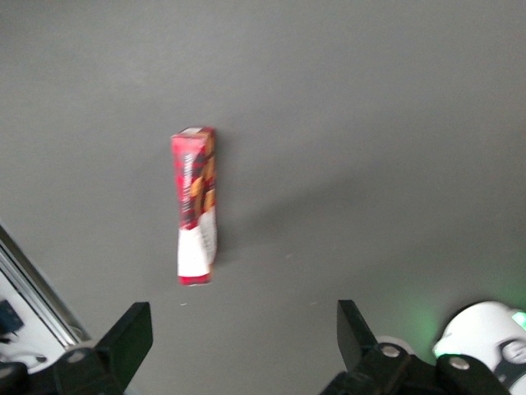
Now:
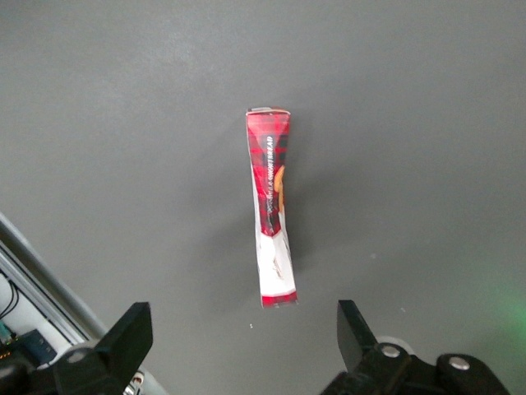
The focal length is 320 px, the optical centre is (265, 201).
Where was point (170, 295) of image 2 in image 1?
[116, 271]
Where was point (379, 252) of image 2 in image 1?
[293, 252]
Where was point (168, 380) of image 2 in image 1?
hidden
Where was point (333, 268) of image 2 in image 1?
[254, 262]
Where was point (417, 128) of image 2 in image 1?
[326, 155]
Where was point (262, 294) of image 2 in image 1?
[179, 274]
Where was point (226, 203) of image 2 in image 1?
[167, 200]
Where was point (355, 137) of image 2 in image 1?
[275, 158]
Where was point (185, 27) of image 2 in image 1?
[140, 59]
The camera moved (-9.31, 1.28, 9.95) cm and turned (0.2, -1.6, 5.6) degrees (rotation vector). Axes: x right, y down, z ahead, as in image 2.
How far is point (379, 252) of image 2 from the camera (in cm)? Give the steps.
In image 1: (293, 252)
Lens distortion: small
With the camera's turn undone = (293, 252) rotated by (-0.2, 1.6, -5.6) degrees = (307, 250)
Parallax in x = 307 - 379 = -72 px
Pixels from centre = 307 - 265 = 42 px
Depth = (focal length * move right - pixels from centre * move ahead) / parallax = (320 * (-9.31) - 42 * 9.95) / (-72) = (-2979.2 - 417.9) / (-72) = -3397.1 / (-72) = 47.2 cm
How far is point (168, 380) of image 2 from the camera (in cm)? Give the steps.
In image 1: hidden, so can't triangulate
Depth ≈ 50.3 cm
